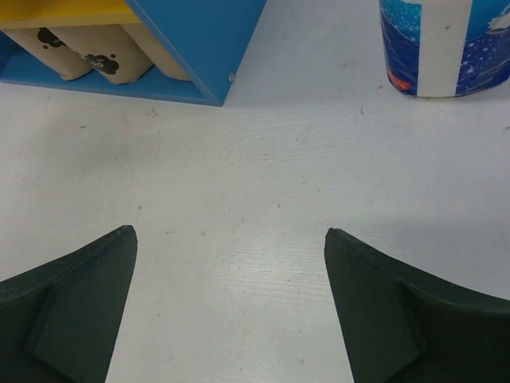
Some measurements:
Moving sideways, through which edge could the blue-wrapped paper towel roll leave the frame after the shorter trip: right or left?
right
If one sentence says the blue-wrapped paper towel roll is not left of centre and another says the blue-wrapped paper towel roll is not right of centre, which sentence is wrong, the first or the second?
the second
